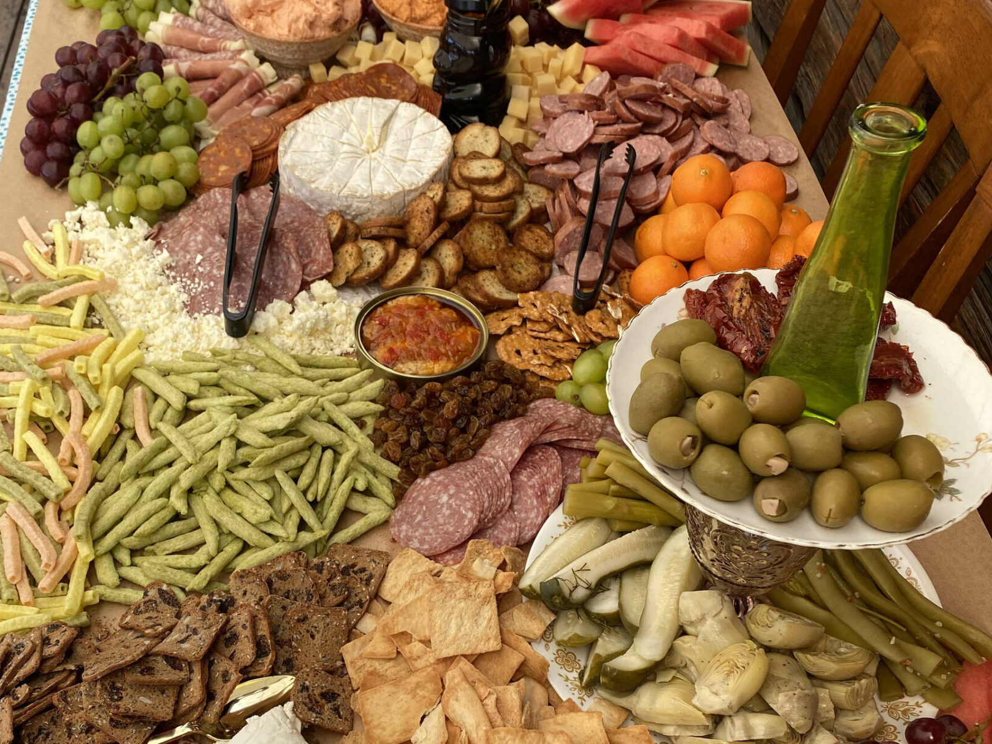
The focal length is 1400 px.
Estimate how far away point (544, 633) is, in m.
0.925
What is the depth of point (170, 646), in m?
0.890
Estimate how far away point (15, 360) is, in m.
1.054
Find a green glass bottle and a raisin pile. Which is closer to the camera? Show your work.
Green glass bottle: at (848, 267), depth ≈ 70.8 cm
Raisin pile: at (449, 416), depth ≈ 102.7 cm
Depths: 70.8 < 102.7
Closer to the camera: green glass bottle
